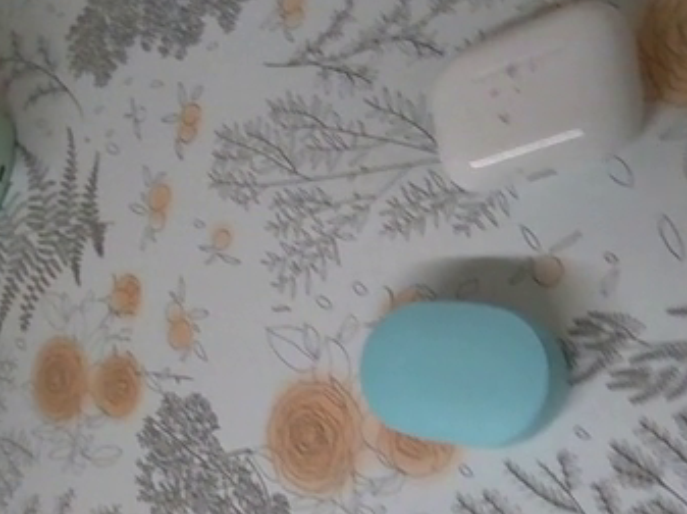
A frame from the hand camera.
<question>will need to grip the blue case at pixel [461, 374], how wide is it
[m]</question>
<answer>0.040m</answer>
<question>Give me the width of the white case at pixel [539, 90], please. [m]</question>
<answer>0.057m</answer>
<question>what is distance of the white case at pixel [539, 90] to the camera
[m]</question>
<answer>0.219m</answer>
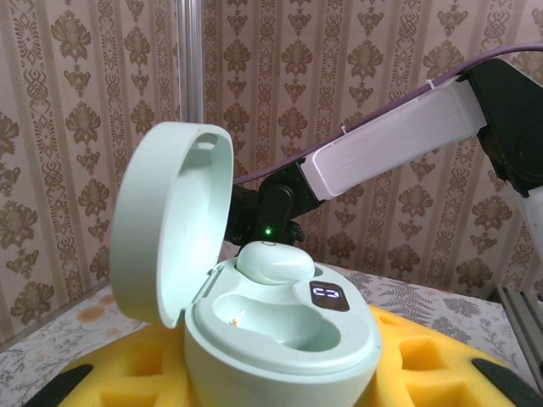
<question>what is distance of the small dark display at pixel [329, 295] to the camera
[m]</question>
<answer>0.076m</answer>
